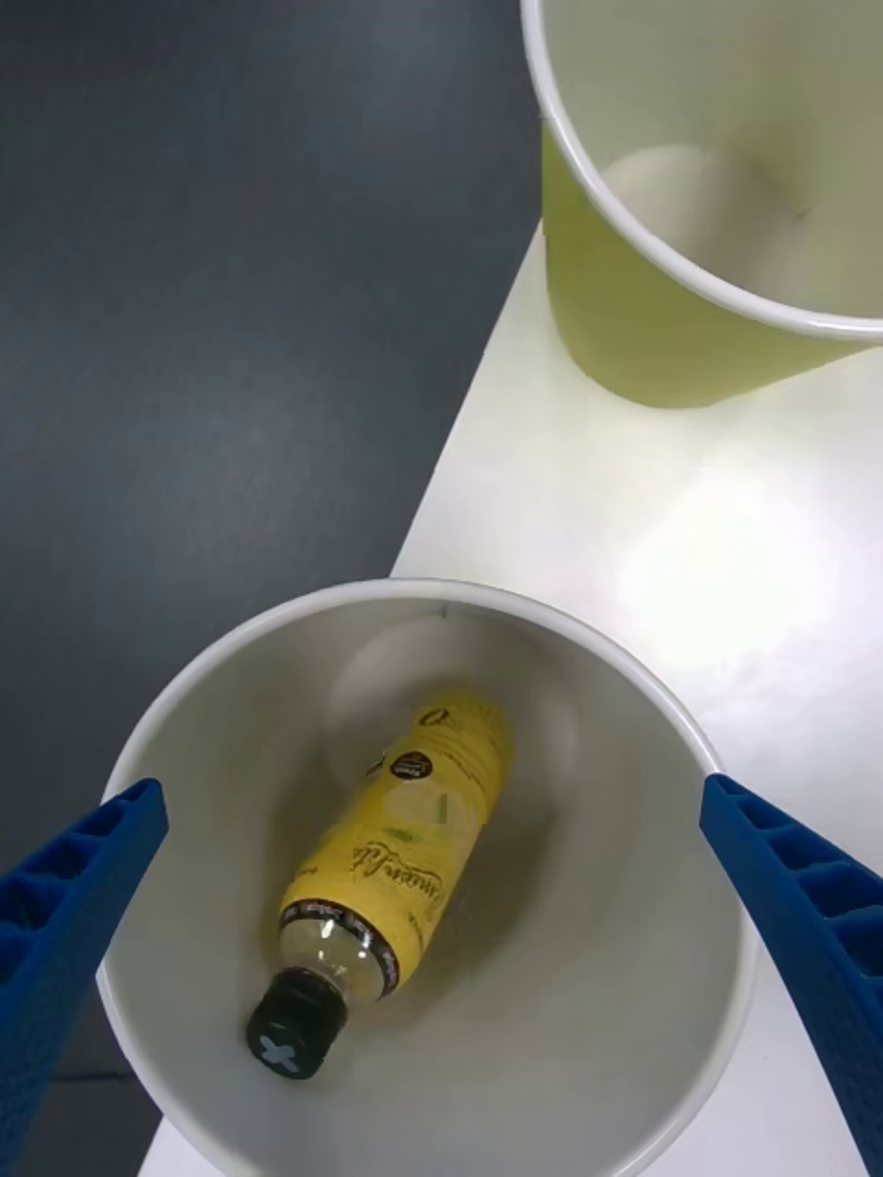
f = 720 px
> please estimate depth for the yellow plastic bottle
251 mm from the camera.
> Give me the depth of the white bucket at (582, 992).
The camera is 295 mm from the white bucket at (582, 992).
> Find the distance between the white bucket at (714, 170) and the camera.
I'd say 418 mm.
